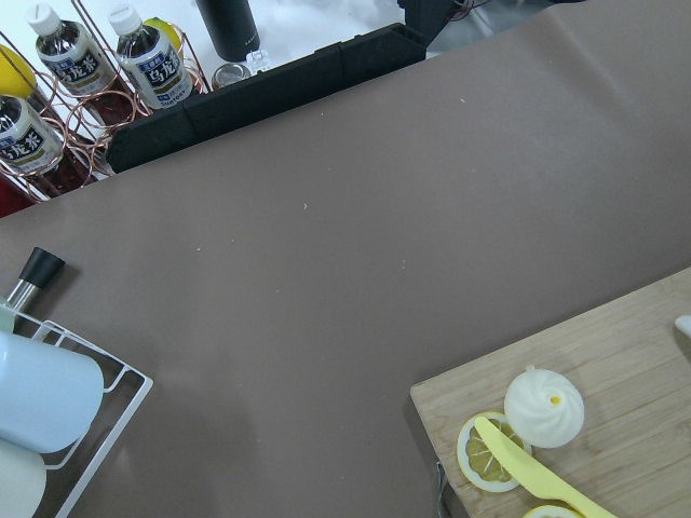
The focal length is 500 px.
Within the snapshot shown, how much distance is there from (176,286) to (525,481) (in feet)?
1.166

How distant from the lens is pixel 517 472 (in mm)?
377

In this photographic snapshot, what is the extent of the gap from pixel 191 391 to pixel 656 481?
0.383m

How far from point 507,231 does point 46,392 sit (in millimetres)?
409

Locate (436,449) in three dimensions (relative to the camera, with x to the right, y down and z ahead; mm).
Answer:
(72, 149, 398)

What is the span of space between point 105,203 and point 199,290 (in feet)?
0.533

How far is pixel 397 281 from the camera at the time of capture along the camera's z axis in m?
0.479

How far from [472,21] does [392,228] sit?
435 millimetres

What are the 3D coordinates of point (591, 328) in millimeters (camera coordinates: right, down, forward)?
(208, 57, 426)

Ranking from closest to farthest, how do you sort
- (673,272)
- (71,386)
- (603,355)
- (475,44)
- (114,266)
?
(71,386)
(603,355)
(673,272)
(114,266)
(475,44)

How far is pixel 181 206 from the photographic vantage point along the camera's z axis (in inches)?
21.25

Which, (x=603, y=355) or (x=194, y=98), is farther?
(x=194, y=98)

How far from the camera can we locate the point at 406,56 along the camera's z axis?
1.954ft

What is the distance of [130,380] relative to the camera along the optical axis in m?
0.461

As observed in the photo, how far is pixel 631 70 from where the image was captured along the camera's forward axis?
0.559 metres

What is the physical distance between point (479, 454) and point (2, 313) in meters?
0.444

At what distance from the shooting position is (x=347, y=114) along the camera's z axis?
571 mm

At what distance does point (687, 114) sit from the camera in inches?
20.74

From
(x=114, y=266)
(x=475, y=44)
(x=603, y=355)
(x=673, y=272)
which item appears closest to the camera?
(x=603, y=355)

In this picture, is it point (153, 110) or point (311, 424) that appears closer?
point (311, 424)

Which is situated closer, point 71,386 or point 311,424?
point 71,386

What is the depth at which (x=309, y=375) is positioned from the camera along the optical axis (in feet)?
1.470

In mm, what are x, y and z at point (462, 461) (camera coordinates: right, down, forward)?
(90, 154, 388)
